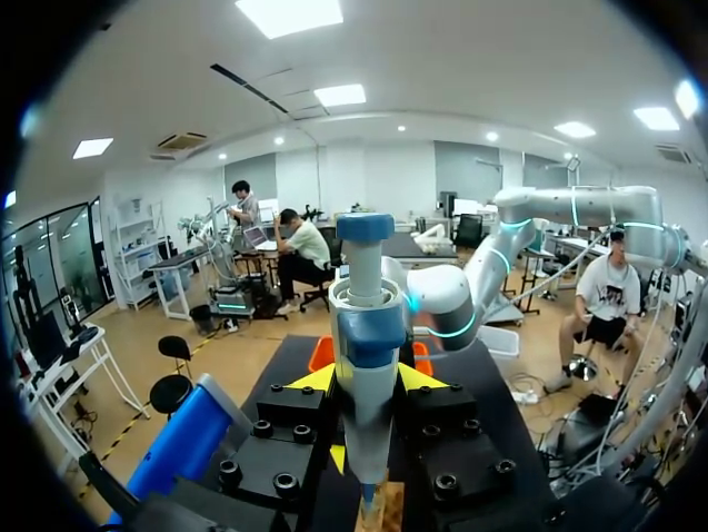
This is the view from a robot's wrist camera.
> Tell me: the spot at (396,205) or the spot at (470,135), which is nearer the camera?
spot at (470,135)
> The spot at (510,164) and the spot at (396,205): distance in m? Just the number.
3.17
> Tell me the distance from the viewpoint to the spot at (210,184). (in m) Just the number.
5.11
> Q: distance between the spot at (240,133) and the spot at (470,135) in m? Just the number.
4.30
